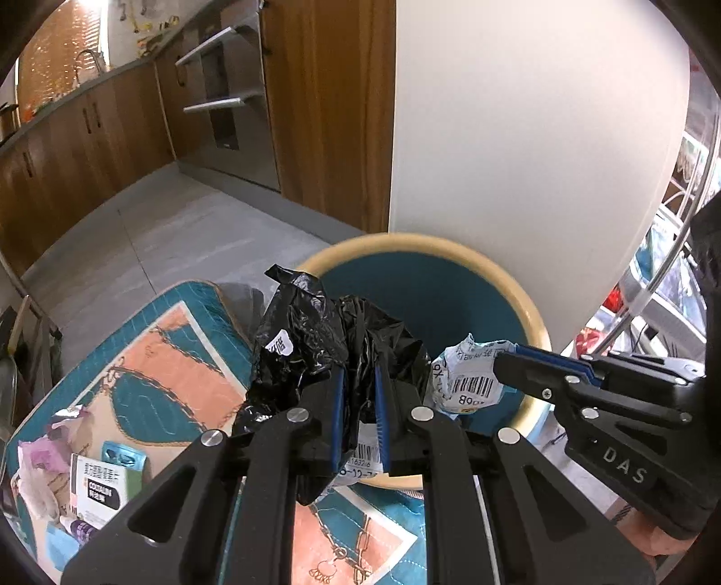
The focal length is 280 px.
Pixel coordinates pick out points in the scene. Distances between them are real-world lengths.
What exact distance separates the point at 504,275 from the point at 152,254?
983 mm

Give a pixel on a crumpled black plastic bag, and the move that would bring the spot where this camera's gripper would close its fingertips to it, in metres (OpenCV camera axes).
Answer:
[325,342], offset (-0.014, -0.014, -0.010)

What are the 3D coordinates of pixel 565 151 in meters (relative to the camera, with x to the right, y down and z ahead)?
(0.192, -0.133, 0.175)

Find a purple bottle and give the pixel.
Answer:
[81,529]

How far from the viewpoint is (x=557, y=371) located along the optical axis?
10.1cm

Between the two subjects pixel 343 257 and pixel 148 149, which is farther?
pixel 148 149

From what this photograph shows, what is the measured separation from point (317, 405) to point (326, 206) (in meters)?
0.598

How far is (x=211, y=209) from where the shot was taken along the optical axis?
3.000 feet

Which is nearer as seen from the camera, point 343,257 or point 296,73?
point 343,257

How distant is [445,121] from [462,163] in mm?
49

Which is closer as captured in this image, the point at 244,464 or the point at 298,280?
the point at 244,464

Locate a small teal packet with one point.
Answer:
[122, 457]

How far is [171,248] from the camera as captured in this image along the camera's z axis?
756mm

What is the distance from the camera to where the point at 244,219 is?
838 mm

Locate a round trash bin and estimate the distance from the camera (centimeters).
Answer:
(536, 324), 21.8 centimeters

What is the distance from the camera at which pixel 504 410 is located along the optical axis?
19.6 centimetres

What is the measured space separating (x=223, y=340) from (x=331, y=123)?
0.438 m

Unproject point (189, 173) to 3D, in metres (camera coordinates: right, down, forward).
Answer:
(-0.878, -0.640, 1.156)

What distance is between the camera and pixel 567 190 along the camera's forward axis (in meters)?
0.195

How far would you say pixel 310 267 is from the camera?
27.6cm

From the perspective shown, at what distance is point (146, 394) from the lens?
0.668ft
